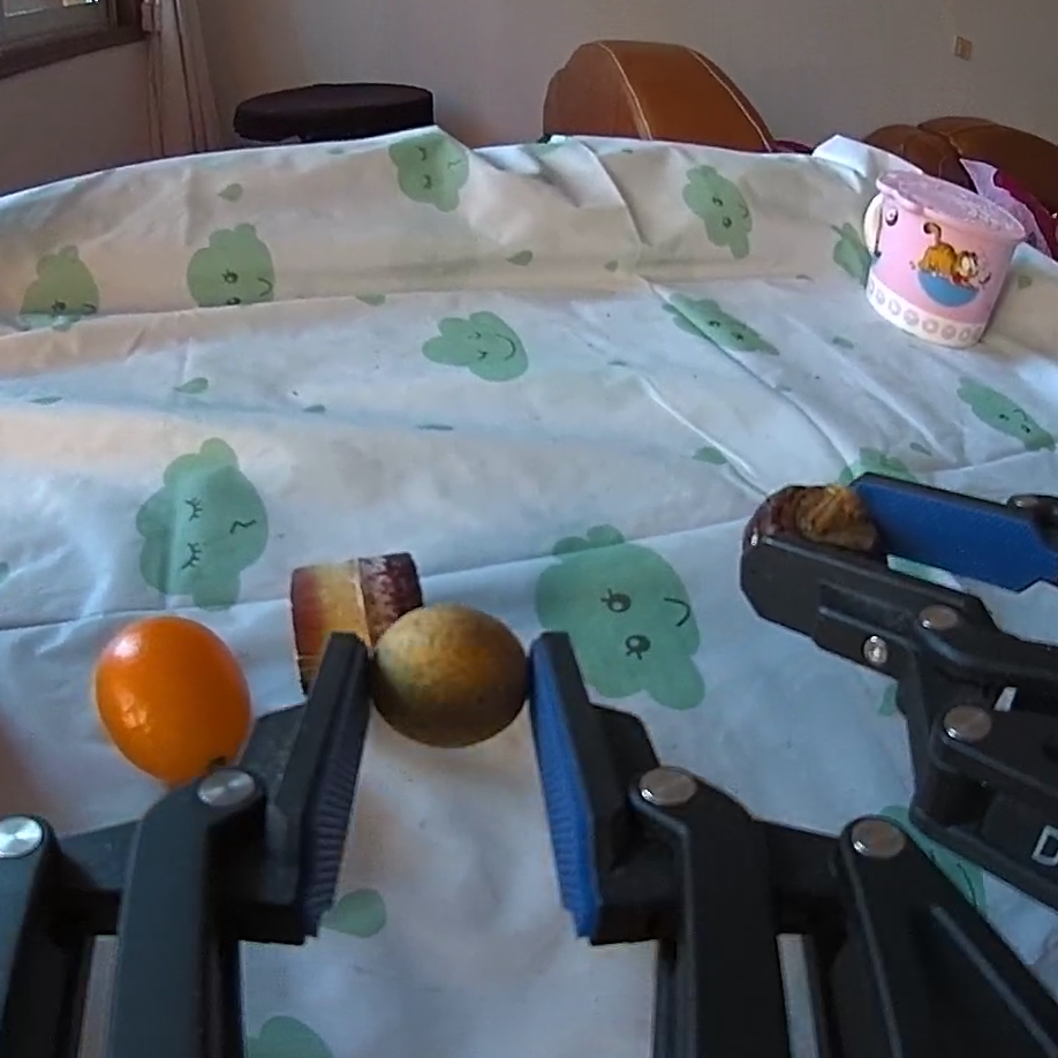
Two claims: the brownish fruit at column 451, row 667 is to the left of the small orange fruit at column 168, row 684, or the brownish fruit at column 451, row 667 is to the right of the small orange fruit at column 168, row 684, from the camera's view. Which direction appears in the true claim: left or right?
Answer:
Right.
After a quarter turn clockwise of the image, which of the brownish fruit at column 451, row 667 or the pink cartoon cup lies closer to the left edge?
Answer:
The brownish fruit.
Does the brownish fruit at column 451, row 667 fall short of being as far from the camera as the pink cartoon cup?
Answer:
Yes.
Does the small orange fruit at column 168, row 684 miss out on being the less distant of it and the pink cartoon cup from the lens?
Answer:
No.
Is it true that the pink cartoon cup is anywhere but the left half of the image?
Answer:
Yes.
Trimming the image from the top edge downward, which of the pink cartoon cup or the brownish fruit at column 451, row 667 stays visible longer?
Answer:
The brownish fruit.
